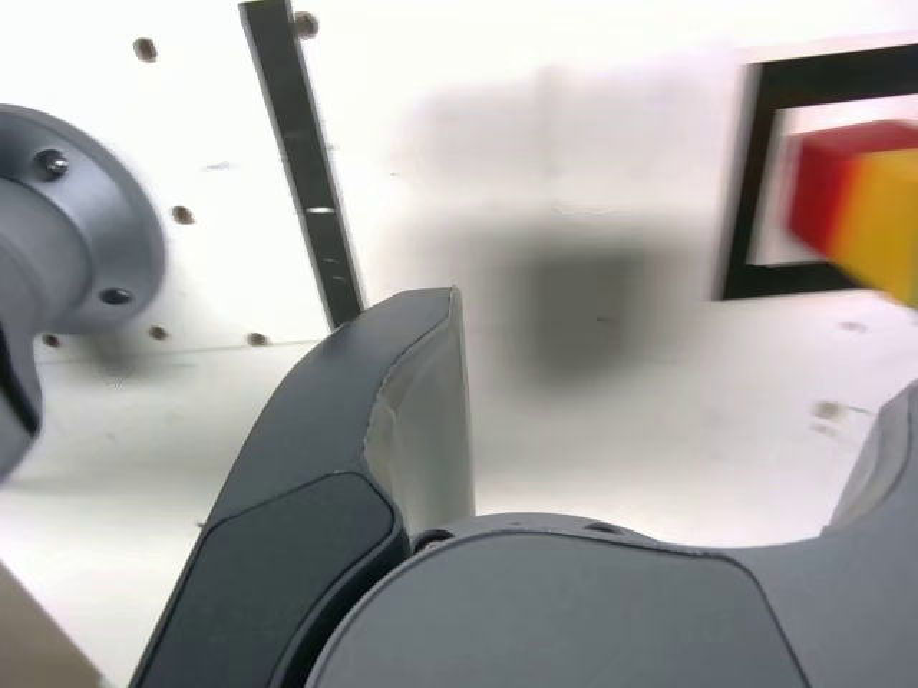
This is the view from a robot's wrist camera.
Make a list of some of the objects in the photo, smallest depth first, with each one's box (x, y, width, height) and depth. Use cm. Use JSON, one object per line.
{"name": "yellow block", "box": [829, 149, 89, 156], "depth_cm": 19.1}
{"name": "red block", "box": [789, 120, 129, 135], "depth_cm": 21.0}

